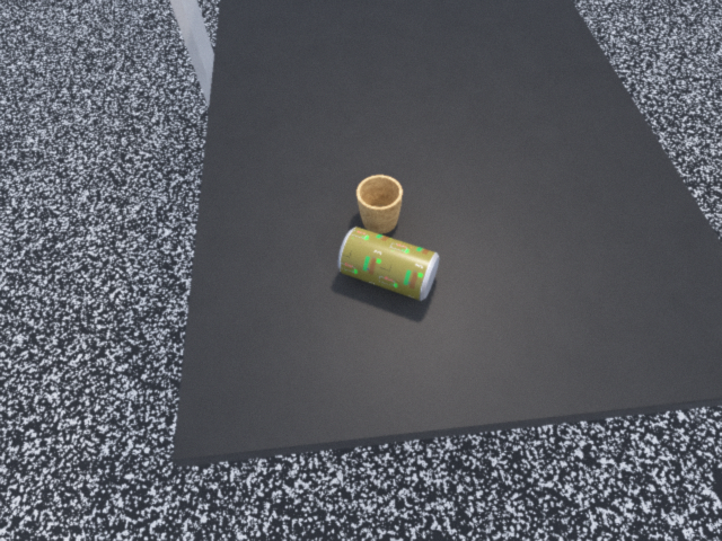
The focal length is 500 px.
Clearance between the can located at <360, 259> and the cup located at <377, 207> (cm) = 2.5
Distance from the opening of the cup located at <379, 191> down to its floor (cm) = 5.5
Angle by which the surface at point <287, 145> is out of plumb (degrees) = 90
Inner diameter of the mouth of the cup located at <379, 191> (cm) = 5.6
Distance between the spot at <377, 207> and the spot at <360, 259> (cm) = 8.4
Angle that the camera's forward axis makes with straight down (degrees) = 33
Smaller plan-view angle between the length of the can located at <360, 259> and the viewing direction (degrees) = 63
